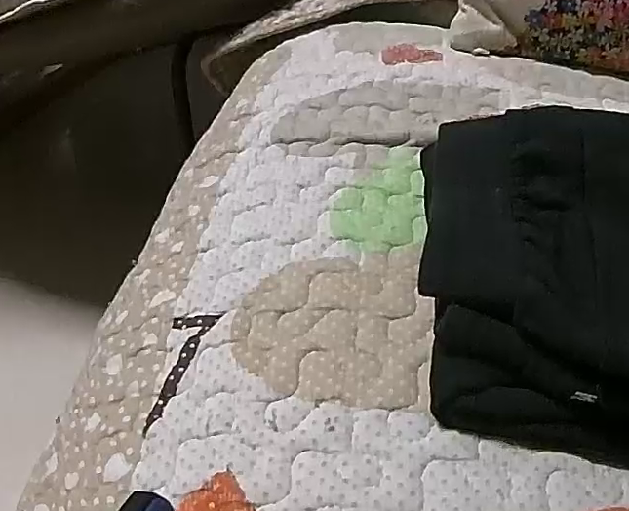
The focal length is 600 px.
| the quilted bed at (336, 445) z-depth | 0.215 meters |
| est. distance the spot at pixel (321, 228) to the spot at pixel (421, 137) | 0.095 meters |
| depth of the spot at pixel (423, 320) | 0.254 meters |
